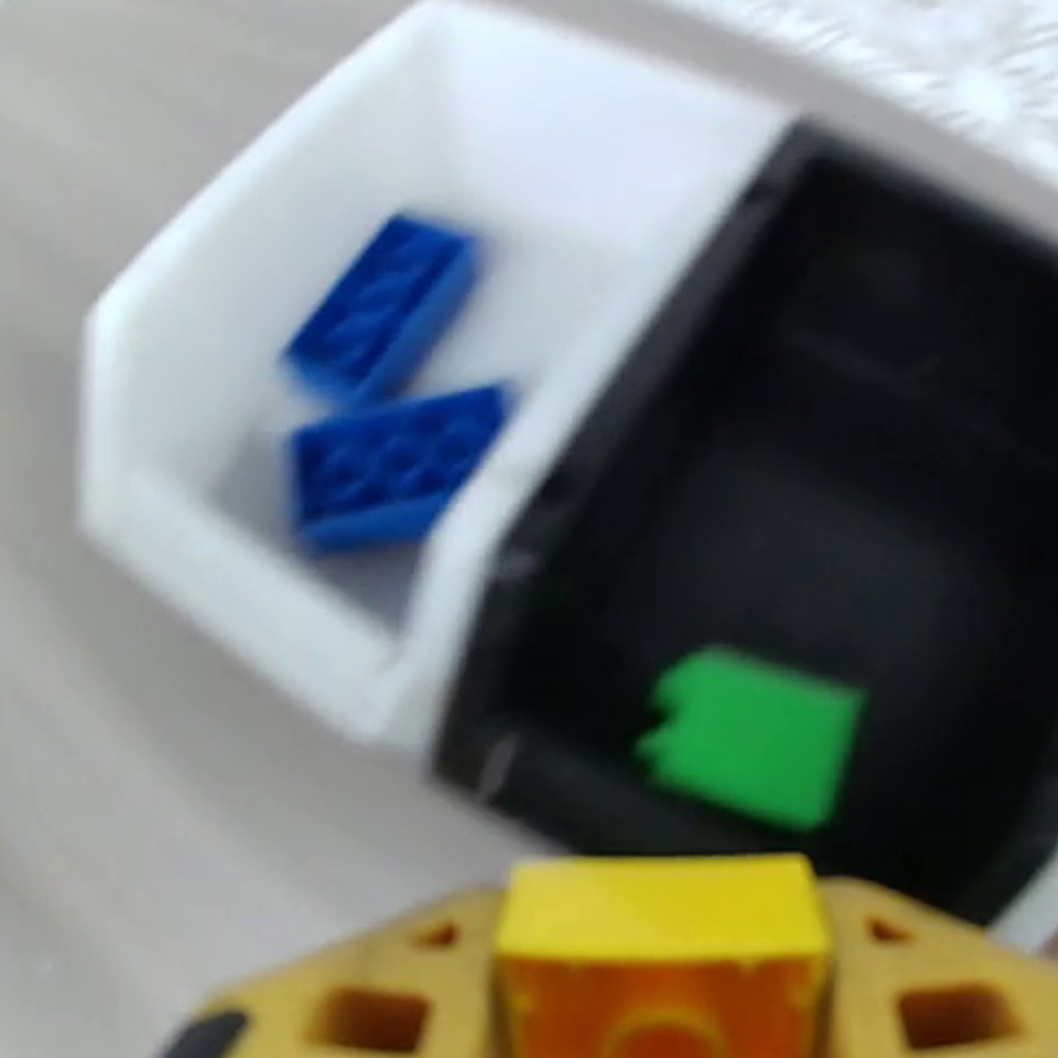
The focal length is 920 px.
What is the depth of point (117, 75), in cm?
34.5
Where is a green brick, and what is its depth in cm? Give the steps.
Pixel: (756, 737)
Endpoints: (655, 706), (845, 767)
Span in the image = sqrt((845 - 655)^2 + (767 - 706)^2) = 200 px
True span ≈ 4.5 cm
Depth = focal length * true span / span in the image = 920 * 4.5 / 200 = 20.7 cm
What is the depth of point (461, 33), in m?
0.243
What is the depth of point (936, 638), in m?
0.242
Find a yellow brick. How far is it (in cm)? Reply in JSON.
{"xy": [662, 923], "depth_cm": 7.5}
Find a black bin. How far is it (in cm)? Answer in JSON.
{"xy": [568, 526], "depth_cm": 17.0}
